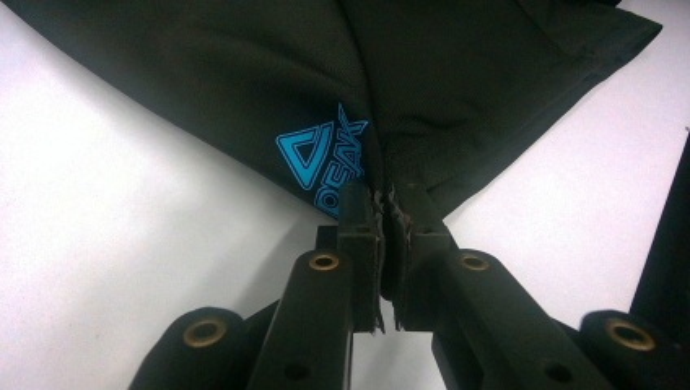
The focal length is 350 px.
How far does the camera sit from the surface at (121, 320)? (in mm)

112 mm

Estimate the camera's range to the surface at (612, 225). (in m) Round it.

0.14 m

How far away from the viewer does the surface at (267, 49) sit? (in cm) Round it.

13 cm

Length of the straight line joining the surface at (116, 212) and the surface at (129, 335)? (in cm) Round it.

4 cm

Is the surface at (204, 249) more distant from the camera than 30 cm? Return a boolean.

false

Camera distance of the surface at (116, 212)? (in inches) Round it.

5 in

